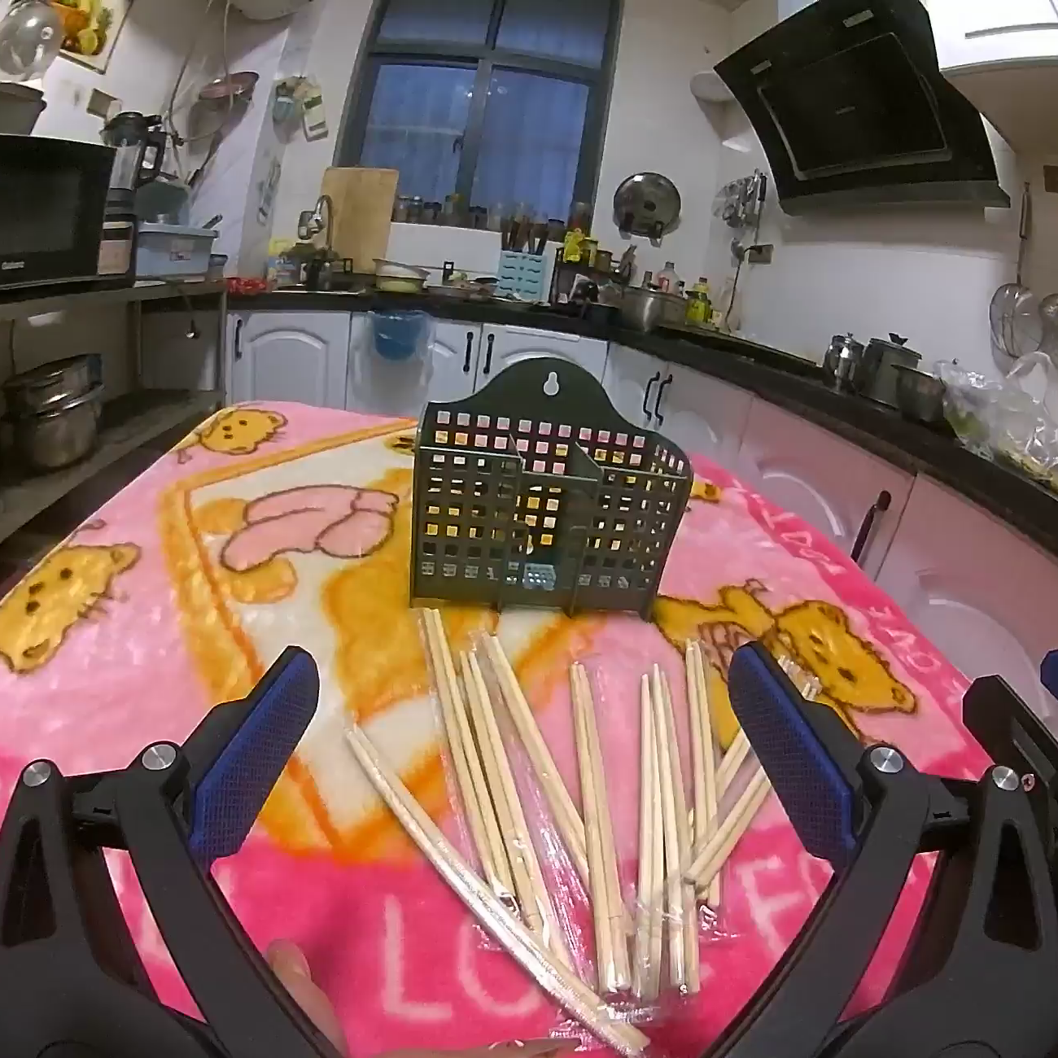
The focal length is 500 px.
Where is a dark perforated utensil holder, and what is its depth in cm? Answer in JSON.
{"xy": [540, 501], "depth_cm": 33.3}
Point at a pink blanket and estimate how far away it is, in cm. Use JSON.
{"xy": [269, 534], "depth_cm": 37.7}
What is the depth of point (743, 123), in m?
1.51
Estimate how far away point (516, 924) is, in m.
0.14
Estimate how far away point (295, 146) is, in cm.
152.7
